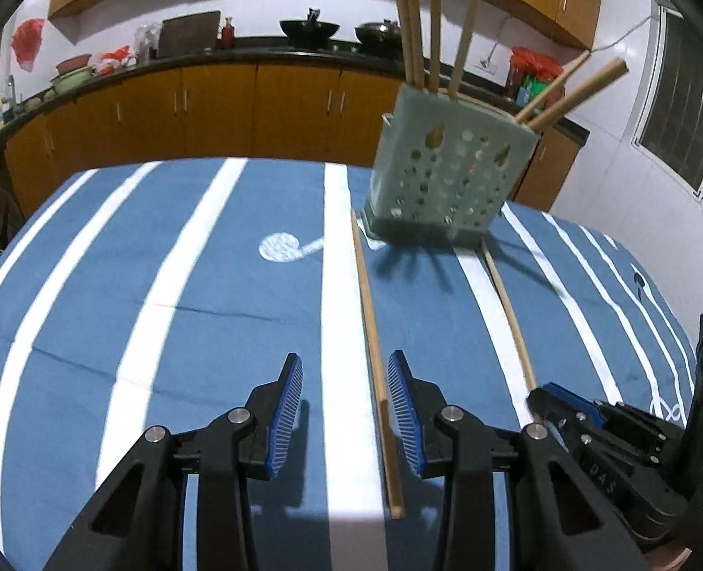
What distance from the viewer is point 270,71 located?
39.88 inches

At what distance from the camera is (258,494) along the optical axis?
0.112m

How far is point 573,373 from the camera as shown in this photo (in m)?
0.199

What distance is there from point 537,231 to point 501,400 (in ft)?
1.066

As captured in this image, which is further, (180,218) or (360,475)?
(180,218)

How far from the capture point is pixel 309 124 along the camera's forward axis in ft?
4.064

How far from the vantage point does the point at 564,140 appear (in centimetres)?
127.0

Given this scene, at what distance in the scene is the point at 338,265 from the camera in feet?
0.783

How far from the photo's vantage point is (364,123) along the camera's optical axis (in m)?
1.256

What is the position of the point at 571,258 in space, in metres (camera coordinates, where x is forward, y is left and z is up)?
(0.354, -0.345, 0.042)

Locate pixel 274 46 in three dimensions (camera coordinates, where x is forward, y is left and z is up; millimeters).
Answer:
(1257, 461, 1457)

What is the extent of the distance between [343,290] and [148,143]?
64.10 inches

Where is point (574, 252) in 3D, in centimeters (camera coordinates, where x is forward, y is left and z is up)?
(37.3, -37.0, 5.5)

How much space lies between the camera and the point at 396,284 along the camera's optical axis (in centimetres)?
23.5

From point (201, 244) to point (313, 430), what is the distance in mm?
180

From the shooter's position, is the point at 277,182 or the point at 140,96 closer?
the point at 277,182

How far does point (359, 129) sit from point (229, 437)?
146.0 centimetres

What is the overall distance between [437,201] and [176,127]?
1497 mm

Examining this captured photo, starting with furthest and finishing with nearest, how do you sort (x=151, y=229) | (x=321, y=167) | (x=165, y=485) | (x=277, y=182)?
(x=321, y=167) > (x=277, y=182) > (x=151, y=229) > (x=165, y=485)

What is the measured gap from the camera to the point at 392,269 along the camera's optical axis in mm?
248

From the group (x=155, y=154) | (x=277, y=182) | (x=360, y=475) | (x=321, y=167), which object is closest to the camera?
(x=360, y=475)

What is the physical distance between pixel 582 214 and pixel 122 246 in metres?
2.112

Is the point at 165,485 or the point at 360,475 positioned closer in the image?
the point at 165,485
